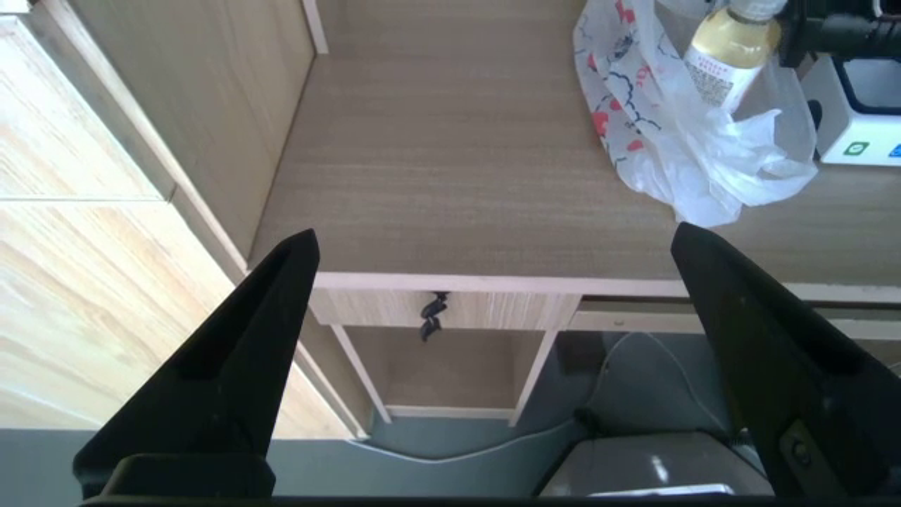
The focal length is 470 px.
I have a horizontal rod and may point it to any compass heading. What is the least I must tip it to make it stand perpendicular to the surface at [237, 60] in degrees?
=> 1
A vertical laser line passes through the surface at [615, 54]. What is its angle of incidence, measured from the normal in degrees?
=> 59
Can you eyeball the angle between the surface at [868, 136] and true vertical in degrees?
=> 11
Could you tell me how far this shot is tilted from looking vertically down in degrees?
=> 34
